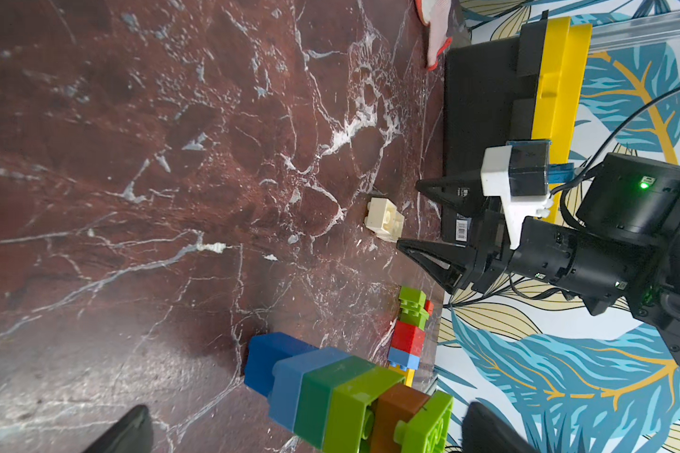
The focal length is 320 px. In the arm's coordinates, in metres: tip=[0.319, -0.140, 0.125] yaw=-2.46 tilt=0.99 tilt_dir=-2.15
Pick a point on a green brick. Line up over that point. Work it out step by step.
Green brick: pixel (322, 380)
Where the gripper would land: (127, 321)
Offset right in the picture ~ 0.062 m
Offset up in the picture ~ -0.038 m
Picture right, in the arm's axes = (cos(yaw), sin(yaw)) = (cos(-2.46), sin(-2.46)) = (-0.777, -0.630)
Picture up, in the arm's axes = (-sin(yaw), cos(yaw)) = (0.630, -0.777)
Move = offset right * picture right + offset up * picture up = 0.062 * (-0.777, -0.630) + (-0.038) * (0.630, -0.777) = (-0.072, -0.010) m
New position = tip + move = (0.319, -0.140) + (-0.072, -0.010) = (0.247, -0.150) m
Distance to move = sqrt((-0.072)**2 + (-0.010)**2) = 0.073 m
Lined up before moving (within 0.02 m)? 0.073 >= 0.02, so no
